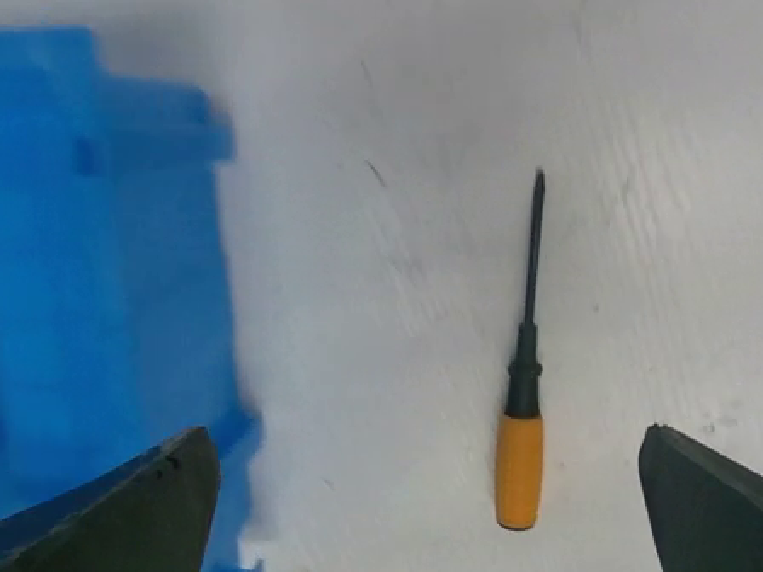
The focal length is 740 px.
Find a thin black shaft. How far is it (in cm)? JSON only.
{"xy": [539, 191], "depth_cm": 32.6}
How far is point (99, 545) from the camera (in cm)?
9.0
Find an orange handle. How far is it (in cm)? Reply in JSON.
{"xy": [518, 434], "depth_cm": 34.1}
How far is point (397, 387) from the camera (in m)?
0.36
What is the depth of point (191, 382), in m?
0.30
